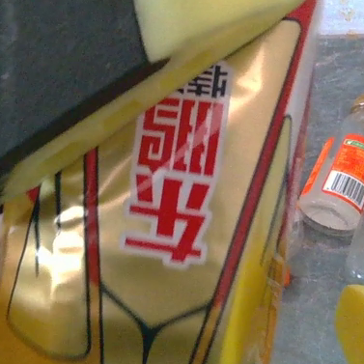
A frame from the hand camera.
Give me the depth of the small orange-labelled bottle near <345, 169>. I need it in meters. Somewhere near 0.364m.
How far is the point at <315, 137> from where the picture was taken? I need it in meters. I'd estimate 0.480m.
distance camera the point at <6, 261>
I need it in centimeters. Approximately 7.2cm.
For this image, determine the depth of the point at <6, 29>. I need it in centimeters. Close to 4.4cm.
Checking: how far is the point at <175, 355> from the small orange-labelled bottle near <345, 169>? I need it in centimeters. Just about 33.2cm.
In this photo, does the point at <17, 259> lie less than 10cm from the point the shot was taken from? yes
